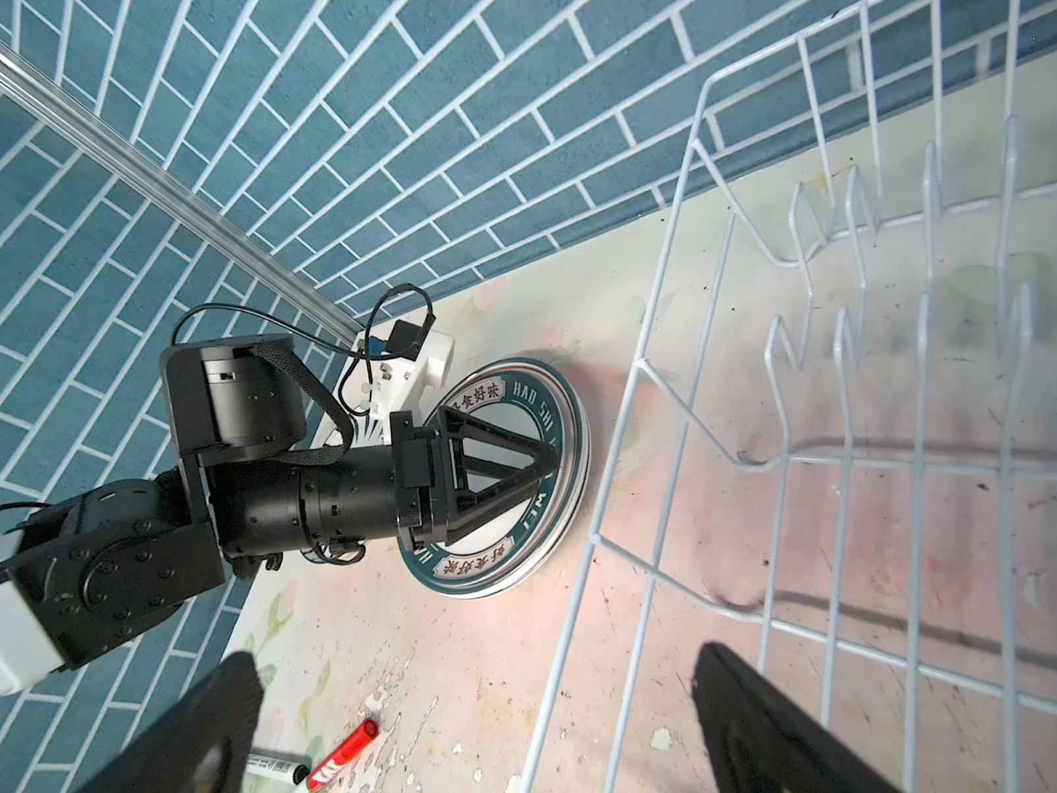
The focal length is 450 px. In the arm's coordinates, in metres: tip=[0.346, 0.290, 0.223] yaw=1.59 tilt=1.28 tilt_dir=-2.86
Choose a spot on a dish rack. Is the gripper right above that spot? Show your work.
Dish rack: at (836, 235)
Going straight down, the gripper lands at: (747, 757)
Error right in the image ~ 0.161 m
Error up in the image ~ 0.256 m
Image right, in the arm's axes = (cos(yaw), sin(yaw)) = (cos(1.59), sin(1.59)) = (-0.019, 1.000)
Image up, in the arm's axes = (-sin(yaw), cos(yaw)) = (-1.000, -0.019)
Move = error right * image right + error up * image up = 0.161 * (-0.019, 1.000) + 0.256 * (-1.000, -0.019) = (-0.259, 0.156) m
New position = tip + move = (0.346, 0.290) + (-0.259, 0.156) = (0.087, 0.446) m
Length of the move = sqrt((-0.259)**2 + 0.156**2) = 0.302 m
Lined up (within 0.02 m)? 0.302 >= 0.02, so no
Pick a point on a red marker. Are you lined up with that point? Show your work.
Red marker: at (368, 728)
Going straight down, the gripper lands at: (747, 757)
Error right in the image ~ -0.279 m
Error up in the image ~ 0.037 m
Image right, in the arm's axes = (cos(yaw), sin(yaw)) = (cos(1.59), sin(1.59)) = (-0.019, 1.000)
Image up, in the arm's axes = (-sin(yaw), cos(yaw)) = (-1.000, -0.019)
Move = error right * image right + error up * image up = -0.279 * (-0.019, 1.000) + 0.037 * (-1.000, -0.019) = (-0.032, -0.280) m
New position = tip + move = (0.346, 0.290) + (-0.032, -0.280) = (0.314, 0.010) m
Length of the move = sqrt((-0.032)**2 + (-0.280)**2) = 0.282 m
Lined up (within 0.02 m)? 0.282 >= 0.02, so no
